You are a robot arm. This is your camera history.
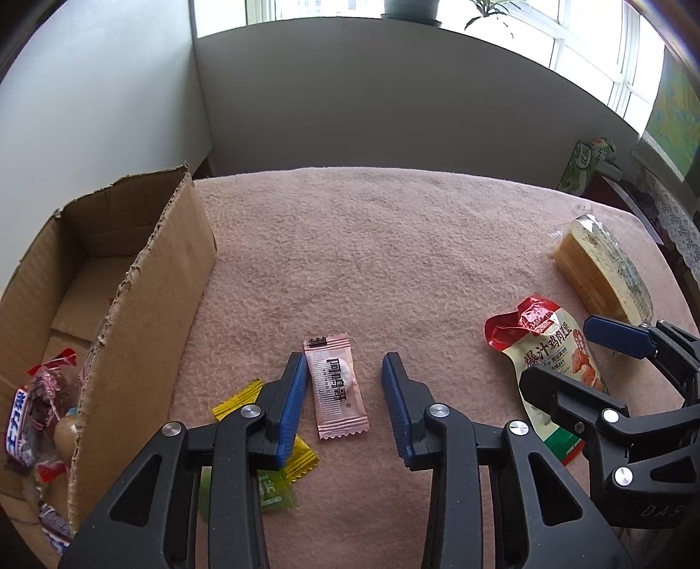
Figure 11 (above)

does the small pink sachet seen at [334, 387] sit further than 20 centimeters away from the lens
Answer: No
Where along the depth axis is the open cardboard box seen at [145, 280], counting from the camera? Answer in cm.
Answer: 8.3
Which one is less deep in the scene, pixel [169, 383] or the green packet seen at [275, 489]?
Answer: green packet seen at [275, 489]
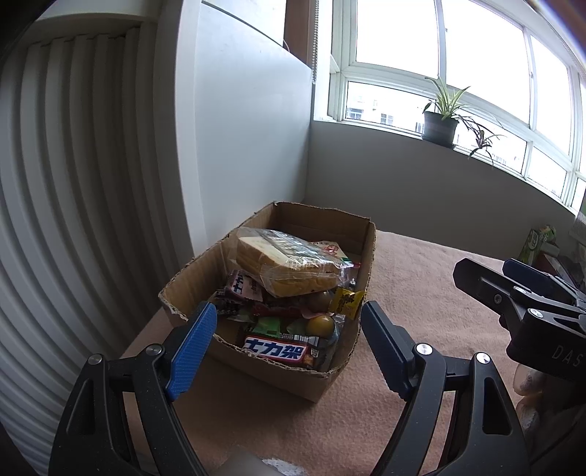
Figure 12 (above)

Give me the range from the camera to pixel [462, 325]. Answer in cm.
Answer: 22.1
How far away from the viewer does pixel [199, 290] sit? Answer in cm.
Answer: 22.8
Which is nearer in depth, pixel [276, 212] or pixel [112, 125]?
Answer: pixel [112, 125]
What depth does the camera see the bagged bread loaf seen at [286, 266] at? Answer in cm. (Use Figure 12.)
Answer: 19.0
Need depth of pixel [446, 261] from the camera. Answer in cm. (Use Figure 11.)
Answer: 16.4
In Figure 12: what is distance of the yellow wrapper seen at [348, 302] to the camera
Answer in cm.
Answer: 20.4
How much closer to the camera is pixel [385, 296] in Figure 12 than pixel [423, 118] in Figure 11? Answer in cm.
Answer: 27.2
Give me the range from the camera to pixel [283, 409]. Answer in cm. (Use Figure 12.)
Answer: 15.0
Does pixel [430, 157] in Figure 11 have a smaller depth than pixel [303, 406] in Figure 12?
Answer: No
